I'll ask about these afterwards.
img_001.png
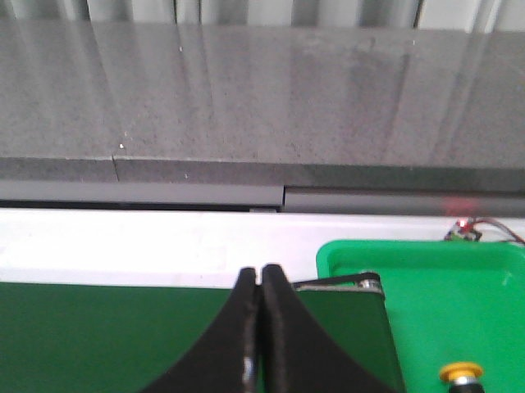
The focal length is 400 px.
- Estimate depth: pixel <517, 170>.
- 52 centimeters or so.
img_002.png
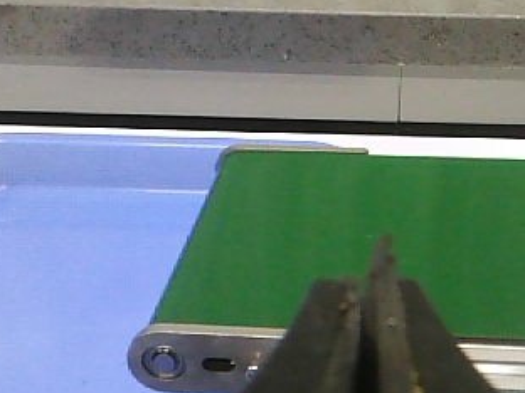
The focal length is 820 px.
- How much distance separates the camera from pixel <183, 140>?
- Around 55 centimeters.
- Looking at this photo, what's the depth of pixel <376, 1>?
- Roughly 60 centimeters from the viewpoint.
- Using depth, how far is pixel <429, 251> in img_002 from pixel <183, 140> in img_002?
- My estimate is 24 centimeters.
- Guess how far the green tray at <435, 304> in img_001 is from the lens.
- It's about 46 centimeters away.
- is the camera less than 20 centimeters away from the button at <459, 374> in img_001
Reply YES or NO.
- NO.
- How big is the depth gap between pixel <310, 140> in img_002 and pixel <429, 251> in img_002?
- Depth difference is 27 centimeters.
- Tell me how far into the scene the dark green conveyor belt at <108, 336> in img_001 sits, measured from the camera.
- It's roughly 35 centimeters from the lens.
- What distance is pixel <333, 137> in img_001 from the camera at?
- Roughly 57 centimeters from the viewpoint.
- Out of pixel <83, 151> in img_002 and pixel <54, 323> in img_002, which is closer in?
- Pixel <54, 323> in img_002, I think.
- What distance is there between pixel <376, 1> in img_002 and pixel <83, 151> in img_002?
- Approximately 24 centimeters.
